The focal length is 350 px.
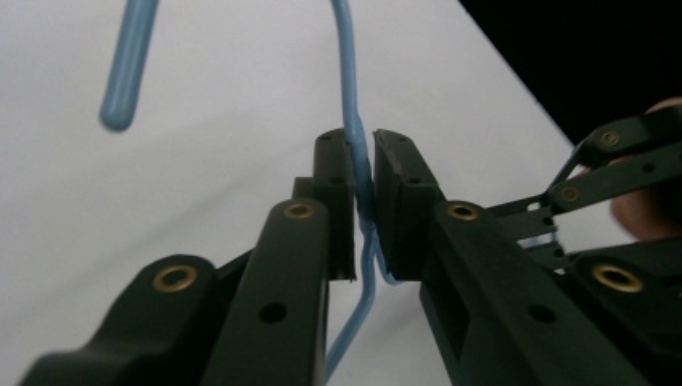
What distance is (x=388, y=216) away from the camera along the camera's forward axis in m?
0.089

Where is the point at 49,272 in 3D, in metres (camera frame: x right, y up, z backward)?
(-0.093, -0.026, -0.111)

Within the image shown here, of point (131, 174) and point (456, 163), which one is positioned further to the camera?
point (456, 163)

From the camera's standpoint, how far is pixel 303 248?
0.215 ft

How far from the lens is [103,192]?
129 mm

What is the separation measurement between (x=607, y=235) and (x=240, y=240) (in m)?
0.340

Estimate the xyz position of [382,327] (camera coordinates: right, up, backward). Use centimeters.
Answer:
(2.0, -6.4, -16.4)

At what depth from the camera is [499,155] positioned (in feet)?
0.942

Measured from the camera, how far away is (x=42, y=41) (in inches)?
5.54

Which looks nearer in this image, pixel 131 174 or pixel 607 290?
pixel 607 290

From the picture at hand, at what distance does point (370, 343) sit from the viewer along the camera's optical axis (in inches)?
6.18

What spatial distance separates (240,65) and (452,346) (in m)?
0.173

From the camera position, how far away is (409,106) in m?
0.250

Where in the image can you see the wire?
[346, 73]

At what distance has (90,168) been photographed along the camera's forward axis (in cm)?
13.0

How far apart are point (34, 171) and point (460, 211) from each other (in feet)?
0.461

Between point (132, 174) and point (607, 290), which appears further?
point (132, 174)

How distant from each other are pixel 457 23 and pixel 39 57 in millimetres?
352
